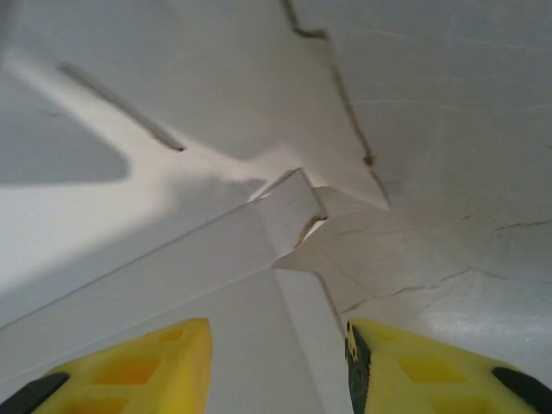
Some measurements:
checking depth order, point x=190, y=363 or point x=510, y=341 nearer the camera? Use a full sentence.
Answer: Looking at point x=190, y=363 and point x=510, y=341, what sits nearer the lens is point x=190, y=363.
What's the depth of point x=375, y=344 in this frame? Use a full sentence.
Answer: The camera sees point x=375, y=344 at a depth of 2.9 inches.
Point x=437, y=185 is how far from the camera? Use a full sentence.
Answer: The z-distance from the camera to point x=437, y=185 is 4.2 inches.
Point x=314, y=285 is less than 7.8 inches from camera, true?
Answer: Yep.
